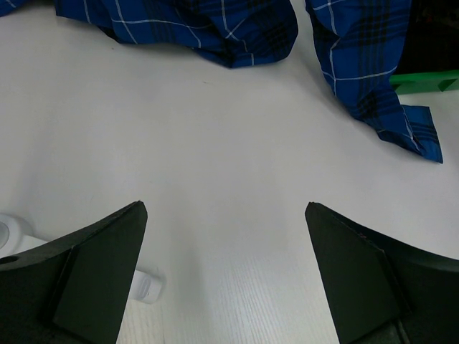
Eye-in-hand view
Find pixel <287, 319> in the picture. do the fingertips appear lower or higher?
Higher

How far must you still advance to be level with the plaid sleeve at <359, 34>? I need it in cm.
30.3 centimeters

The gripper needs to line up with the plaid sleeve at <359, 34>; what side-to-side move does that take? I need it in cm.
Right: 17.3 centimeters

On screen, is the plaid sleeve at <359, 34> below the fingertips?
No

